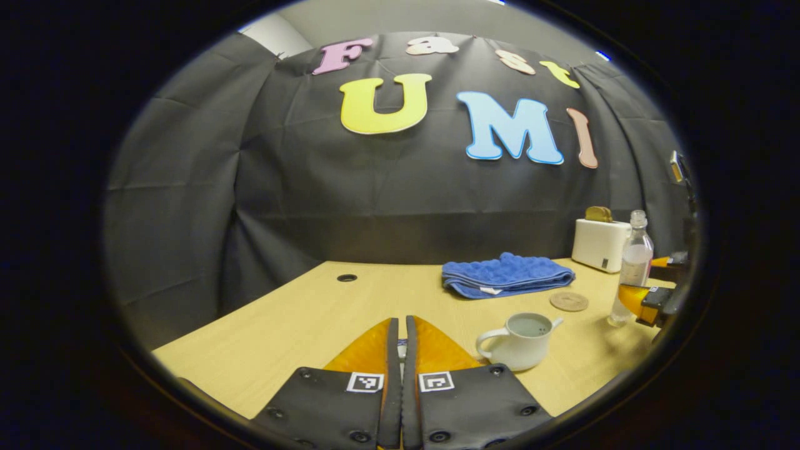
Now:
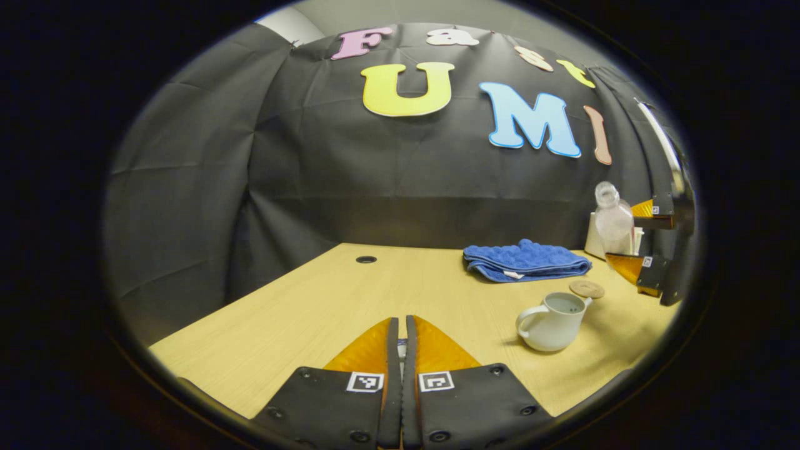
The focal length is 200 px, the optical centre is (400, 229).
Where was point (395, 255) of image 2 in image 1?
[375, 273]
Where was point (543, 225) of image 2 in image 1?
[526, 236]
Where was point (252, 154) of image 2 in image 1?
[238, 173]
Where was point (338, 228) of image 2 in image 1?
[321, 247]
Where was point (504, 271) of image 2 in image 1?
[480, 287]
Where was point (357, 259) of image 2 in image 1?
[339, 277]
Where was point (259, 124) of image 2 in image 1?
[243, 142]
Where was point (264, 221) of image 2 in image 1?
[251, 240]
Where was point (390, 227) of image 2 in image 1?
[371, 245]
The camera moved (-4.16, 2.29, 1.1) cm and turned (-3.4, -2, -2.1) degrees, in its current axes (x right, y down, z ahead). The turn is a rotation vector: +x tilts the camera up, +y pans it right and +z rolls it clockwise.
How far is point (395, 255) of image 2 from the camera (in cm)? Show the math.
Match in image 1: (375, 273)
Lens distortion: small
Corrected for the turn = (375, 273) rotated by (3.4, 2, 2.1) degrees = (381, 260)
Parallax in x = 381 - 395 = -14 px
Pixels from centre = 381 - 400 = -19 px
Depth = (focal length * move right - pixels from centre * move ahead) / parallax = (200 * (-4.16) - (-19) * 1.1) / (-14) = (-832 - (-20.9)) / (-14) = -811.1 / (-14) = 57.9 cm
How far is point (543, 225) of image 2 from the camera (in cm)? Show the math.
Match in image 1: (526, 236)
Lens distortion: too large to triangulate
Depth ≈ 55.3 cm
